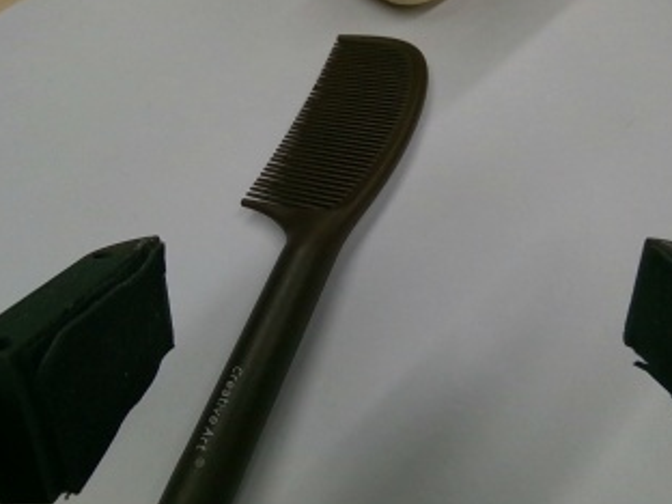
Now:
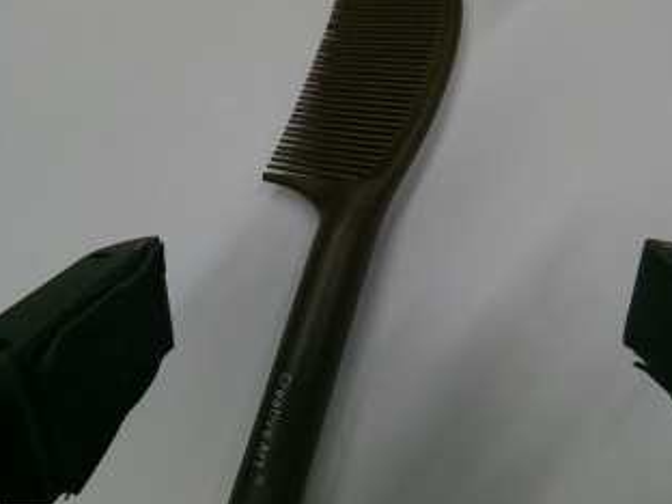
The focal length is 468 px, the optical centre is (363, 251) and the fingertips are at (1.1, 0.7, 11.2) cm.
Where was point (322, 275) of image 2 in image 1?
[282, 285]
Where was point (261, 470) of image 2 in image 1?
[203, 453]
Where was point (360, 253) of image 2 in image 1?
[319, 271]
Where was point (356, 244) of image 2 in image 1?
[315, 263]
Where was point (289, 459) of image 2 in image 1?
[232, 448]
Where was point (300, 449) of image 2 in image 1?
[243, 437]
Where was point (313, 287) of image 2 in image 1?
[273, 295]
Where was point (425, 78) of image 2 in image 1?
[391, 133]
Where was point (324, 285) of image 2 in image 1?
[283, 294]
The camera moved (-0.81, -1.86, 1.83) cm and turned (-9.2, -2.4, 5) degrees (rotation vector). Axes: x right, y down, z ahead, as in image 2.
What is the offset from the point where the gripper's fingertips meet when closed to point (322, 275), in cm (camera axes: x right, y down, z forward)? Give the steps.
Same point in image 1: (282, 285)
Lens distortion: small
Without the rotation = (282, 285) rotated by (9.2, 2.4, -5) degrees = (302, 216)
Shift in y = 216 - 275 = -59 px
Pixels from centre = 216 - 251 = -35 px
Depth = (focal length · move down - pixels from centre · move ahead) / shift = (468 · (-1.86) - (-35) · 1.83) / (-59) = (-870.48 - (-64.05)) / (-59) = -806.43 / (-59) = 13.7 cm
Right of the camera = (x - centre x) · depth / focal length = (322 - 363) · 13.7 / 468 = -1.2 cm
Down from the camera = (y - centre y) · depth / focal length = (275 - 251) · 13.7 / 468 = 0.7 cm
Offset = (right, down, depth) - fingertips = (-1.2, 0.7, 13.7) - (1.1, 0.7, 11.2) = (-2.3, 0.0, 2.5) cm
Would the fingertips close on that exact spot? no
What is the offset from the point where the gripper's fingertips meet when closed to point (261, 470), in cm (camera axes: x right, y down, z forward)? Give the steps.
Same point in image 1: (203, 453)
Lens distortion: small
Without the rotation = (203, 453) rotated by (9.2, 2.4, -5) degrees = (246, 378)
Shift in y = 378 - 470 = -92 px
Pixels from centre = 378 - 251 = 127 px
Depth = (focal length · move down - pixels from centre · move ahead) / shift = (468 · (-1.86) - 127 · 1.83) / (-92) = (-870.48 - 232.41) / (-92) = -1102.89 / (-92) = 12.0 cm
Right of the camera = (x - centre x) · depth / focal length = (261 - 363) · 12.0 / 468 = -2.6 cm
Down from the camera = (y - centre y) · depth / focal length = (470 - 251) · 12.0 / 468 = 5.6 cm
Offset = (right, down, depth) - fingertips = (-2.6, 5.6, 12.0) - (1.1, 0.7, 11.2) = (-3.7, 4.9, 0.8) cm
Would the fingertips close on that exact spot? no
